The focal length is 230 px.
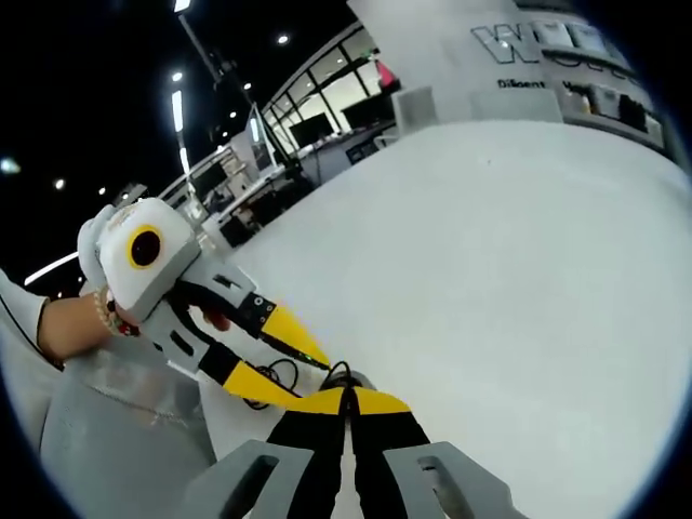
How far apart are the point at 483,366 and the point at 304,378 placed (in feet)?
0.469

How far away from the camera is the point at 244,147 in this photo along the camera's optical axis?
419.0cm

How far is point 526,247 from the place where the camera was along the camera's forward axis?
17.4cm

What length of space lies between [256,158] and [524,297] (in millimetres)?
944

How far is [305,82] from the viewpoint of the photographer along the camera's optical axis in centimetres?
299.3

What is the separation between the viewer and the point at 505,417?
0.300 ft

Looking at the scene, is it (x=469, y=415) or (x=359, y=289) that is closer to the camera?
(x=469, y=415)

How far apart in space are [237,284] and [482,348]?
175 millimetres

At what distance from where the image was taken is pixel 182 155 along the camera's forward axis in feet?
11.013

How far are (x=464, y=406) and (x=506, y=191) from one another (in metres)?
0.286

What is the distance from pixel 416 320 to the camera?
179 mm

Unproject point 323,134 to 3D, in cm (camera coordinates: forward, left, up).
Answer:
(241.8, 30.9, 173.4)

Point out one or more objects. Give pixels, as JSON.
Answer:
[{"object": "wall lettering", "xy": [518, 44]}, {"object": "rubber ring", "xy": [338, 375]}]

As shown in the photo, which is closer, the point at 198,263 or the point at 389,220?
the point at 198,263

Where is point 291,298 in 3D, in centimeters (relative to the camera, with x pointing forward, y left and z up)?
(28.2, 7.3, -3.0)

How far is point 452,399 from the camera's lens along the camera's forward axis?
11.9 centimetres

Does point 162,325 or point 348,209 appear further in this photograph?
point 348,209

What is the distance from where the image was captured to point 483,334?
140mm
